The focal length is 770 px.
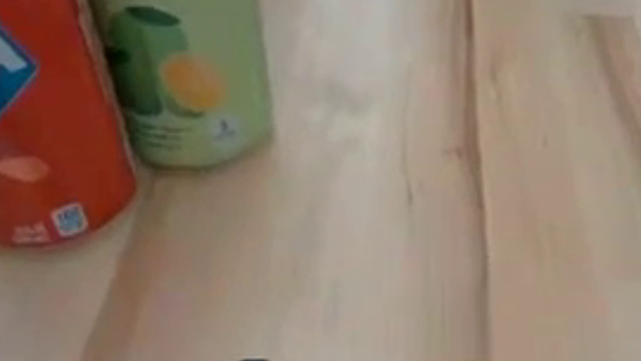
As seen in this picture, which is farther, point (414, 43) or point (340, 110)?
point (414, 43)

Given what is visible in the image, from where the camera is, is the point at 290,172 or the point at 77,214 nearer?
the point at 77,214

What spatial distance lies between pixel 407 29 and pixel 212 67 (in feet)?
0.495

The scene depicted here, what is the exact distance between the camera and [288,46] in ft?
1.354

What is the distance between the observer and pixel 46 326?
284 mm

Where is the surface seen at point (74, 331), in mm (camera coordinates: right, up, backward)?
(-84, -53, -281)

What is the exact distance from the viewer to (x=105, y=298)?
0.960ft

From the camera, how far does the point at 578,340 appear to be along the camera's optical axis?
0.264 meters

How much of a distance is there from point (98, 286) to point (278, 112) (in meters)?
0.119

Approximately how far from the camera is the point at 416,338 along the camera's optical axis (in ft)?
0.885

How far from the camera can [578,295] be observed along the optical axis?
28.0cm

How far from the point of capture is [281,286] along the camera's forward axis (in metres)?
0.292

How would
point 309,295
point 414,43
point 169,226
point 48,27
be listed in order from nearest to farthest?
1. point 48,27
2. point 309,295
3. point 169,226
4. point 414,43

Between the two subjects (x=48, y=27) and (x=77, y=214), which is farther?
(x=77, y=214)

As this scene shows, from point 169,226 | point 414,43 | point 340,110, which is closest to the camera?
point 169,226

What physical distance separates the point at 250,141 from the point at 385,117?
0.220 feet

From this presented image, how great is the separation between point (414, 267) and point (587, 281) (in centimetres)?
6.8

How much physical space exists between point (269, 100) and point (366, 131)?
0.047 meters

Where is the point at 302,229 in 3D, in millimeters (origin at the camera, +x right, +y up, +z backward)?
(-6, -20, -314)

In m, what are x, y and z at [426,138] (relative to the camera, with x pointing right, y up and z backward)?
(0.049, 0.019, -0.353)

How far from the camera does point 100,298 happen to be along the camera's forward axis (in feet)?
0.961

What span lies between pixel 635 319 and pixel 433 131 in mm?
131

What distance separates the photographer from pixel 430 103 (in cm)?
37.3
